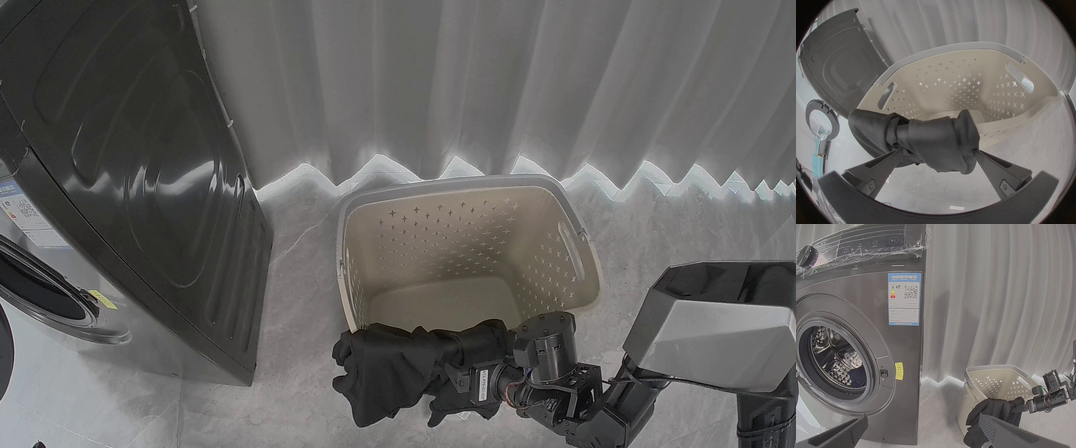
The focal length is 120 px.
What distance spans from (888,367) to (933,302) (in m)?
0.641

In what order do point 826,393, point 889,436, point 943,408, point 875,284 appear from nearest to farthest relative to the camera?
1. point 875,284
2. point 826,393
3. point 889,436
4. point 943,408

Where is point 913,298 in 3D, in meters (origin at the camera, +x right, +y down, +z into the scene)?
(-0.046, -0.077, 0.242)

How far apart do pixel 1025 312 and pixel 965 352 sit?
0.586 meters

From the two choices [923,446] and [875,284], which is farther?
[923,446]

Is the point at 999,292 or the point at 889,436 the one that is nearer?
the point at 889,436

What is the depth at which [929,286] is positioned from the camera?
783mm

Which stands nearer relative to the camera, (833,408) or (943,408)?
(833,408)

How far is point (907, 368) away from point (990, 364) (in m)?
0.857

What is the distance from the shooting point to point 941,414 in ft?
2.175

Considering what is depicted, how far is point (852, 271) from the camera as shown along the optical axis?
0.207 meters

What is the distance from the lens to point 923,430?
53.7cm

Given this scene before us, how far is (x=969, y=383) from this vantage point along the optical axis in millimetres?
494

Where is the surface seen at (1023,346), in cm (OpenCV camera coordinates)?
(81.1, 6.7, 98.3)

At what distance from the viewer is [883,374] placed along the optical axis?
29.6 cm

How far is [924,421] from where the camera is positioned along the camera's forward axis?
1.965ft

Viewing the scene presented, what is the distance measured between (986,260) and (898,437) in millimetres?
1117

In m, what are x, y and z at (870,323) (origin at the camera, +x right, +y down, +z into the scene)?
(-0.147, -0.032, 0.250)

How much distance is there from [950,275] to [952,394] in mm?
841

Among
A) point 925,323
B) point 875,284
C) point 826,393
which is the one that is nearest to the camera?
point 875,284

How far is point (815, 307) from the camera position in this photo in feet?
0.731

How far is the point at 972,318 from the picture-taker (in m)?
0.853

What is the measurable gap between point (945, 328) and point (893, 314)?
1.951 ft
